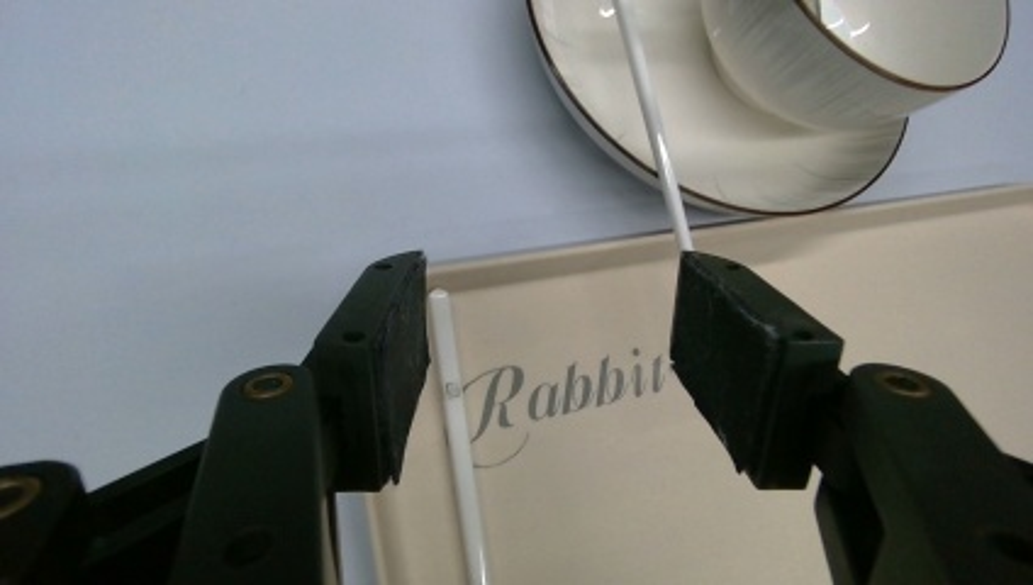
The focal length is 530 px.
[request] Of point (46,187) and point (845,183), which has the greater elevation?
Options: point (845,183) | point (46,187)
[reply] point (845,183)
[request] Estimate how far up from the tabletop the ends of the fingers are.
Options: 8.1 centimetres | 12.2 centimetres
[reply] 8.1 centimetres
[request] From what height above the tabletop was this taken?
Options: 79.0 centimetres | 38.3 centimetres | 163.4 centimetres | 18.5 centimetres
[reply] 18.5 centimetres
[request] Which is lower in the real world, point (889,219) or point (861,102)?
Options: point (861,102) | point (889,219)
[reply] point (889,219)
